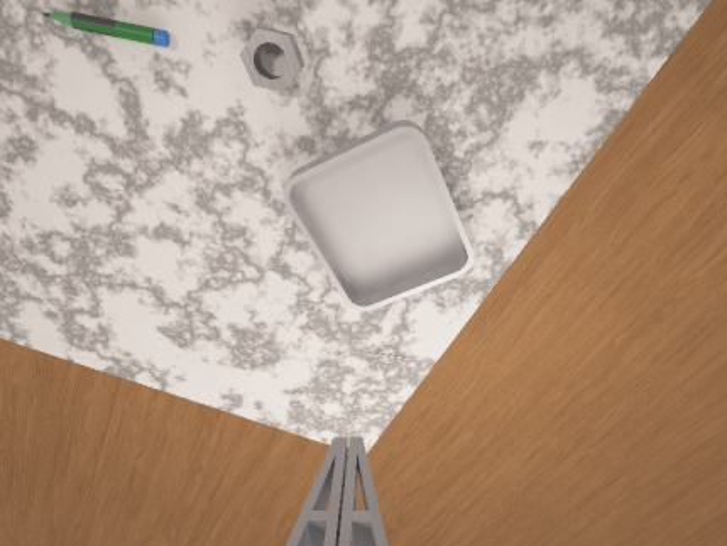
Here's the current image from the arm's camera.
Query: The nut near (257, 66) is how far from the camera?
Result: 331 millimetres.
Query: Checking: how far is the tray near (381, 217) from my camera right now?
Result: 401 millimetres.
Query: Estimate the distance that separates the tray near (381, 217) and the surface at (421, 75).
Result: 122 millimetres.
